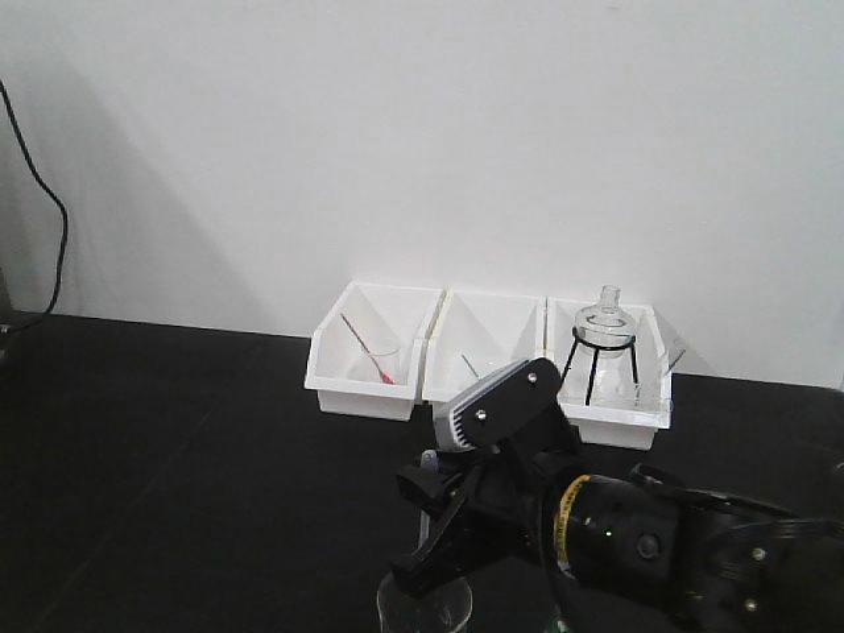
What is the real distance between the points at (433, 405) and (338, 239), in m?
0.337
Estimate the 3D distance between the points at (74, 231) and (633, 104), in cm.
93.7
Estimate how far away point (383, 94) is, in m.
0.937
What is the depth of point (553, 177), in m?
0.937
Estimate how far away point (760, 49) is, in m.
0.821
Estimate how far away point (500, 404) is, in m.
0.362
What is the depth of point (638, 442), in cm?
84.2
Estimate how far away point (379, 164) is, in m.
0.980
